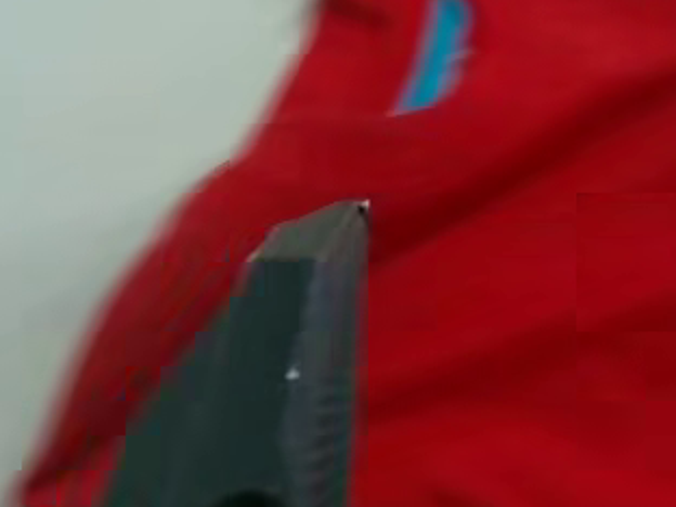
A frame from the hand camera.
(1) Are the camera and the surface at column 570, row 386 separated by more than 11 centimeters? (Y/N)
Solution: Y.
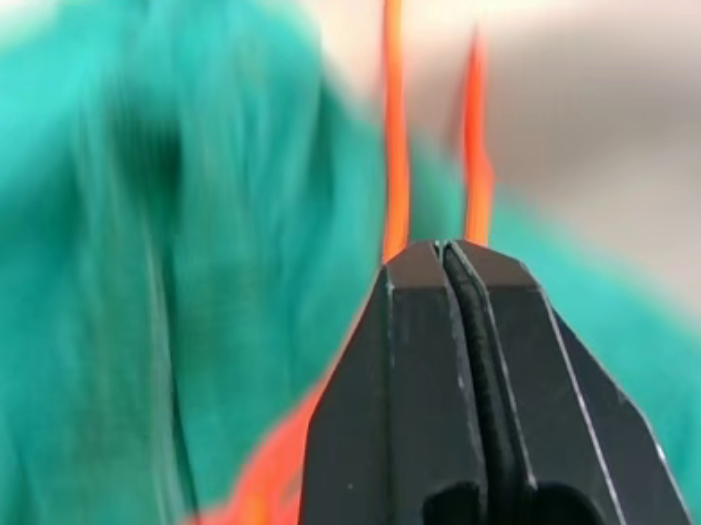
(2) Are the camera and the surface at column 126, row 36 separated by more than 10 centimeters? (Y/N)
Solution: Y.
